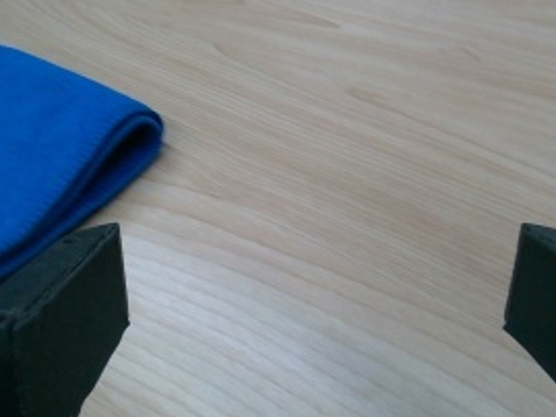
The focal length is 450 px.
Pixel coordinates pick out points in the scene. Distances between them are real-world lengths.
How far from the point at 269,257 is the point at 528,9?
22.9 cm

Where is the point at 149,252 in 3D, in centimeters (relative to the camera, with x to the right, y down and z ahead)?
(-5.2, 1.8, 18.2)

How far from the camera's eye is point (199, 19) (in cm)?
29.4

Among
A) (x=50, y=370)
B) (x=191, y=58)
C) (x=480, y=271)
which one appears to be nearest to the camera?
(x=50, y=370)

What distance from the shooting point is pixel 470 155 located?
20.1 cm

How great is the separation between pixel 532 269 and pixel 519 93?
0.18 metres

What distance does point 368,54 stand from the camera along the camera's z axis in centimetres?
25.4

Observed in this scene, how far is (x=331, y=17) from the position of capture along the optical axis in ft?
0.93

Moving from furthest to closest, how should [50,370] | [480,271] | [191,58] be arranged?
[191,58]
[480,271]
[50,370]

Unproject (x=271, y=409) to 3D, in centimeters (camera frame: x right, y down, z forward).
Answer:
(-0.2, 6.4, 14.1)

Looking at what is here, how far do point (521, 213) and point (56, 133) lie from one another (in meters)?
0.20

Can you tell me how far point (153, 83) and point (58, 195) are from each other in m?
0.10

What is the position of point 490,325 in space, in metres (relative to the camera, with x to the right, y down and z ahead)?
(0.072, 0.040, 0.152)

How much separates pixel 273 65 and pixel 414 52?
0.260 feet

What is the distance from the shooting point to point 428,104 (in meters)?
0.22

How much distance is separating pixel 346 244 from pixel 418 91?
102 millimetres

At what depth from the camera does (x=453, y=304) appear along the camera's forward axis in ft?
0.52

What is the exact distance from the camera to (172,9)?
0.30 meters

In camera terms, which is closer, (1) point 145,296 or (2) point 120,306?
(2) point 120,306

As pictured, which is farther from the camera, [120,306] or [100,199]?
[100,199]

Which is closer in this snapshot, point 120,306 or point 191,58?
point 120,306

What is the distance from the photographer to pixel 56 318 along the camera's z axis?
0.222 ft

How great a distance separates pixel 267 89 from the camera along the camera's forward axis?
0.794 ft
